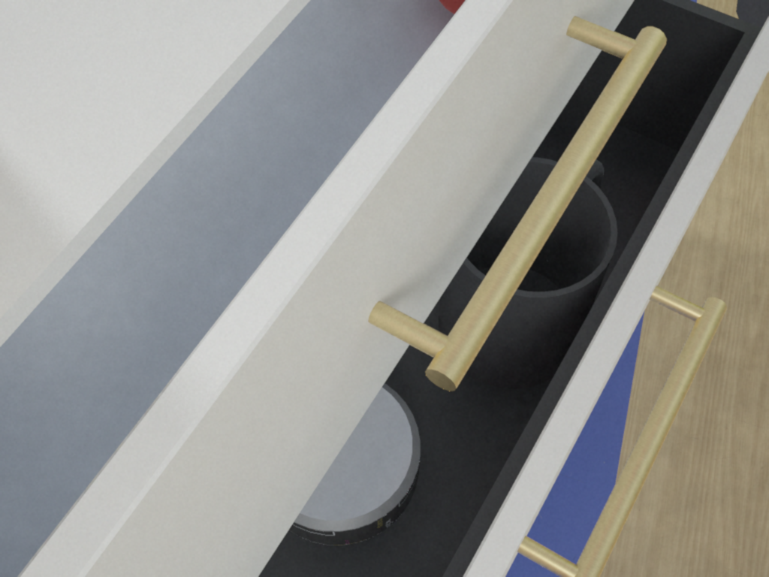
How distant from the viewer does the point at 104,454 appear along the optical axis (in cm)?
34.2

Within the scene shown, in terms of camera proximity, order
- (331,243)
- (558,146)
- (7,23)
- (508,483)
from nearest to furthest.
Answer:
(331,243) → (7,23) → (508,483) → (558,146)

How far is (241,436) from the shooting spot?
9.36 inches

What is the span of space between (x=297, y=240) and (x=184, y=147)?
0.661 feet

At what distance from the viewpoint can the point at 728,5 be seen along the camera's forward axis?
1.936m

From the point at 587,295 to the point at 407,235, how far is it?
17.5 cm

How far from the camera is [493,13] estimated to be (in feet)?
0.884

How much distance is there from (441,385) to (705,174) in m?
0.202

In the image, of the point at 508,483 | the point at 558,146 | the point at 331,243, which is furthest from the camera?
the point at 558,146

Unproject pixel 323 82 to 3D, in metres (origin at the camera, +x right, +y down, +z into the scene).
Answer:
(-0.029, -0.097, 0.432)

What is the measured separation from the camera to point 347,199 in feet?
0.777

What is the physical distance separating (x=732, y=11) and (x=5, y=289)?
6.514ft

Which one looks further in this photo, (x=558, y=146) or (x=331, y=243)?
(x=558, y=146)

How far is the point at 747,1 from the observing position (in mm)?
711

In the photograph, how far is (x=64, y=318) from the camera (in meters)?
0.370

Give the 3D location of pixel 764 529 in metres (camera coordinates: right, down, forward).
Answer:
(0.574, 0.364, 1.390)

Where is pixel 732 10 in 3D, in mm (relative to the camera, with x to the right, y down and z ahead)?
(730, -583, 1930)

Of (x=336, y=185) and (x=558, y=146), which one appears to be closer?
(x=336, y=185)

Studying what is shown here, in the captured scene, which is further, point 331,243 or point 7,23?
point 7,23

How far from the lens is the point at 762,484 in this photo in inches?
56.08

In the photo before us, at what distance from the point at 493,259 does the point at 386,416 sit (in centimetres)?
12.6

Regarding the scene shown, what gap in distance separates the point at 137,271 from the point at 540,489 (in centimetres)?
18.4

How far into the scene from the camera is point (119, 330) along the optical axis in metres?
0.367
